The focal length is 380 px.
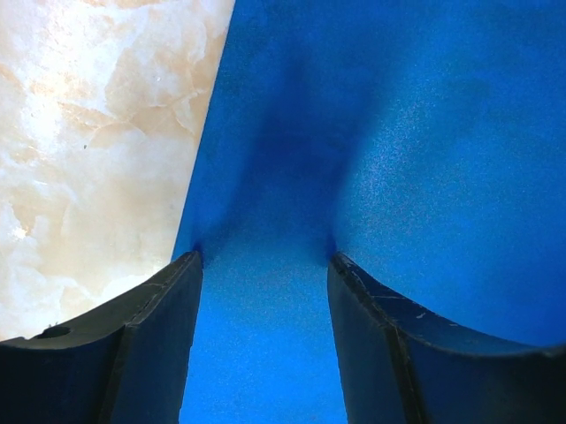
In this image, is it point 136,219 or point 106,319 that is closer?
point 106,319

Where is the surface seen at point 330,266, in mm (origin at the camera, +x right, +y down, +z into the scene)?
(17, 20, 140)

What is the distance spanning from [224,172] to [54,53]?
64mm

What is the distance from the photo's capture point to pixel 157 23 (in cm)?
11.0

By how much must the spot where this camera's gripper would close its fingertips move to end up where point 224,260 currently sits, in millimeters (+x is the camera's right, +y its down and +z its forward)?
(-14, 0, 2)

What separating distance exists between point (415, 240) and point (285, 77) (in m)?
0.078

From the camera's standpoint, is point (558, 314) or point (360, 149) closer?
point (360, 149)

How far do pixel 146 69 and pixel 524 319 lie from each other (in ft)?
0.588

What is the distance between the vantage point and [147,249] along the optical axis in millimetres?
146

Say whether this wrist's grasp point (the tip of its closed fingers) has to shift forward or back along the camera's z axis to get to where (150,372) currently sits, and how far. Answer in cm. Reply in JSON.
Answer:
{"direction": "back", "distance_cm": 6.4}

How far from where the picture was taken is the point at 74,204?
5.35 inches

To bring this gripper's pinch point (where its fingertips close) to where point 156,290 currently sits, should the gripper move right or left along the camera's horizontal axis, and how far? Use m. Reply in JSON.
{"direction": "left", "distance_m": 0.025}

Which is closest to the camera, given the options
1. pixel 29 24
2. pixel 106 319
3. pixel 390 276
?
pixel 106 319

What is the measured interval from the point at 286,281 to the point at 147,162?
72mm

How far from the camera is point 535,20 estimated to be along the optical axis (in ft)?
0.374

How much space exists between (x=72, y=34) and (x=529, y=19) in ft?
0.441

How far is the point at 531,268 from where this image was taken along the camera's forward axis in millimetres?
156

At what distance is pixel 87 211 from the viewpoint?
138 millimetres

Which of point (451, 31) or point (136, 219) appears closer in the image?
point (451, 31)

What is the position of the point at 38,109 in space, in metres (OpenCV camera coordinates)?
(-0.080, -0.034, 0.119)

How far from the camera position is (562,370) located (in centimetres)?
3.7

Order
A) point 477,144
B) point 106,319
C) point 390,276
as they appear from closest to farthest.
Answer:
point 106,319 → point 477,144 → point 390,276

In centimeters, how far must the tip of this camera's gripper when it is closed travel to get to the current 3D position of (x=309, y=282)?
2.3

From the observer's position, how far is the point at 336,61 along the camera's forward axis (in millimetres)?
117

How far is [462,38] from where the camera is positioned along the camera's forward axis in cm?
11.5

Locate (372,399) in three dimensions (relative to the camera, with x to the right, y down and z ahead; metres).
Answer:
(0.020, 0.042, 0.086)

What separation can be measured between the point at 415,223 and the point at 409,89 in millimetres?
50
